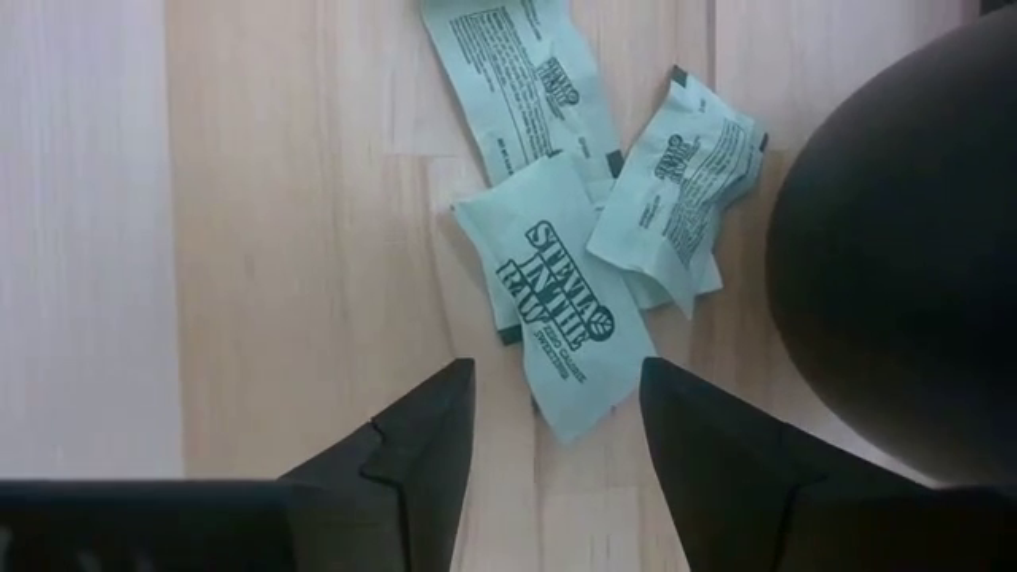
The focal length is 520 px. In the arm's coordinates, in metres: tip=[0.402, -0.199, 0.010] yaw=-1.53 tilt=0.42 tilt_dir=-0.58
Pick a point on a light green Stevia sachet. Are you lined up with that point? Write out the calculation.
Light green Stevia sachet: at (560, 315)
Going straight down, the gripper lands at: (539, 364)
Gap right in the picture ≈ 0.005 m
Gap up in the picture ≈ 0.012 m
Picture right, in the arm's axes = (cos(yaw), sin(yaw)) = (cos(-1.53), sin(-1.53)) = (0.041, -0.999)
Picture up, in the arm's axes = (-sin(yaw), cos(yaw)) = (0.999, 0.041)
Move = gap right * picture right + gap up * picture up = 0.005 * (0.041, -0.999) + 0.012 * (0.999, 0.041) = (0.012, -0.005) m
New position = tip + move = (0.402, -0.199) + (0.012, -0.005) = (0.414, -0.204) m
Length of the move = sqrt(0.012^2 + (-0.005)^2) = 0.013 m
Lined up (within 0.02 m)? 0.013 < 0.02, so yes
